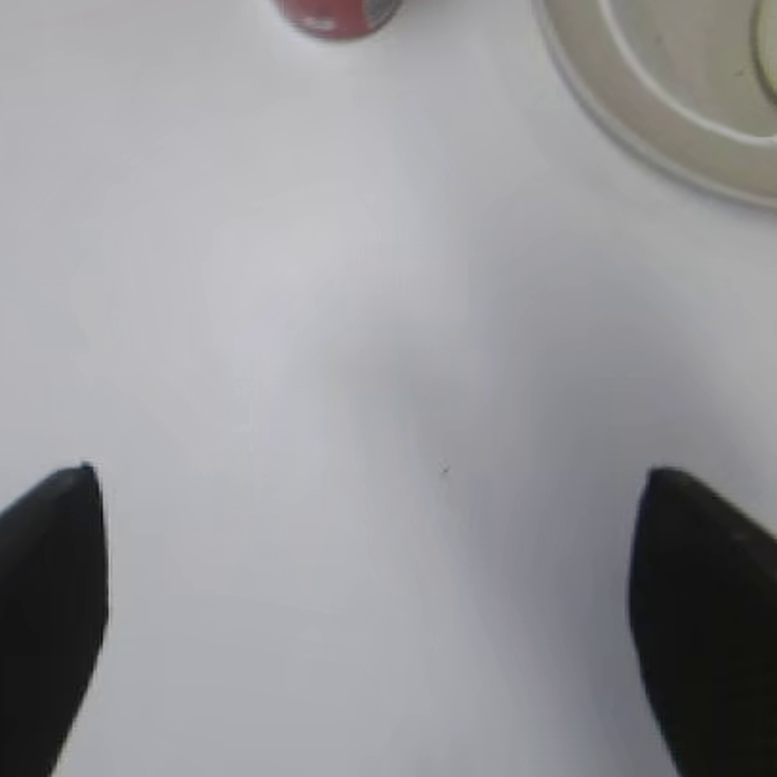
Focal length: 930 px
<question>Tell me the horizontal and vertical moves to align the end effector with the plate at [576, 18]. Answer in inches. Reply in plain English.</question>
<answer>Adjust 3.0 inches right and 1.9 inches up.</answer>
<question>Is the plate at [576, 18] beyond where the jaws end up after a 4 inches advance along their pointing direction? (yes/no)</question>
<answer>Yes</answer>
